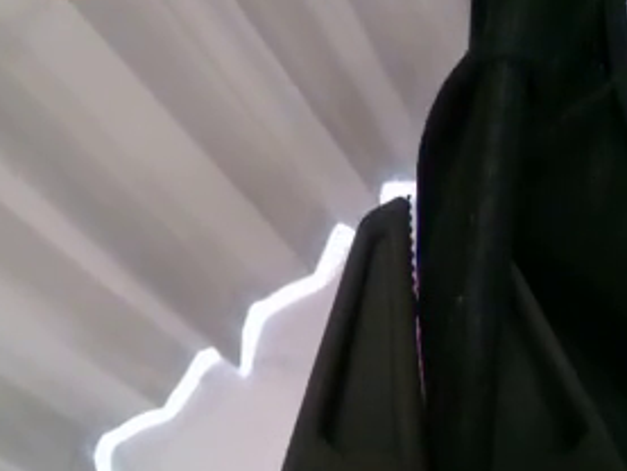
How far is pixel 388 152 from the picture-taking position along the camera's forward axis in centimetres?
155.0

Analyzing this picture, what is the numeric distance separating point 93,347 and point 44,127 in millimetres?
444

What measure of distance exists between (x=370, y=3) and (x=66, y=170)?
0.608 metres

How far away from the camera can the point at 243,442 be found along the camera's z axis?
1.420 m

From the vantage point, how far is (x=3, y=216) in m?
1.180

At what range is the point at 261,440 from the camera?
4.616ft

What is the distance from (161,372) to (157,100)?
1.886 feet

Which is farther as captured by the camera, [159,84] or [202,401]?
[202,401]

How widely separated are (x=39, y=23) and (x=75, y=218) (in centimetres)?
32.4

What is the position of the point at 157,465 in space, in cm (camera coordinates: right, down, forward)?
(-30.6, 45.6, 147.4)

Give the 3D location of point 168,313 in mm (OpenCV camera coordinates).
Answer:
(-275, 151, 1433)

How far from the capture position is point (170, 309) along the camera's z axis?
1.431m

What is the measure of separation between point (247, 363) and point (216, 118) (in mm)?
518

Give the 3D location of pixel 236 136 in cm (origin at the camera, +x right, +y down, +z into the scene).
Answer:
(-13.6, -17.7, 134.4)

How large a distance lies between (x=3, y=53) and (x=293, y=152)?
544mm

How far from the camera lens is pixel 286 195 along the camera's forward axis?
1473 mm

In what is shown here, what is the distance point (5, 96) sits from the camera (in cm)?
109.6

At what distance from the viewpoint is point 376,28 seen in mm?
1380

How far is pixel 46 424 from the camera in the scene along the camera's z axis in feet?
4.670
